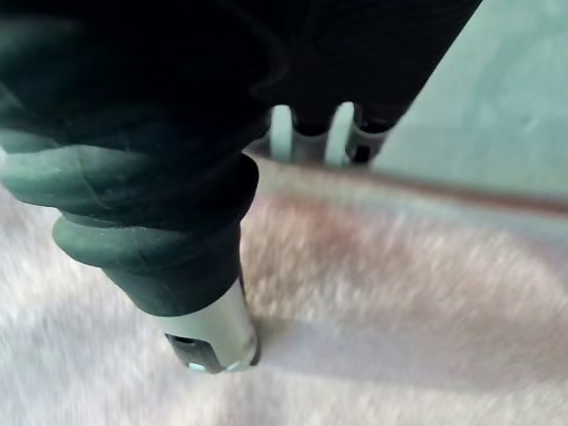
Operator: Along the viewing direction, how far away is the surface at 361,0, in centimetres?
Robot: 5.3 cm
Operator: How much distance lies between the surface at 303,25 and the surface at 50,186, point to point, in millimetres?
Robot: 53 mm
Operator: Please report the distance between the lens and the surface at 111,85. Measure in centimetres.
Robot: 4.2 cm
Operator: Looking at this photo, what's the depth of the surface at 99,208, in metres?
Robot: 0.055 m
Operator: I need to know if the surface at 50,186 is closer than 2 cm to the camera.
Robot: nope
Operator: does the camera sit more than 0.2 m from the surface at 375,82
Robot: nope
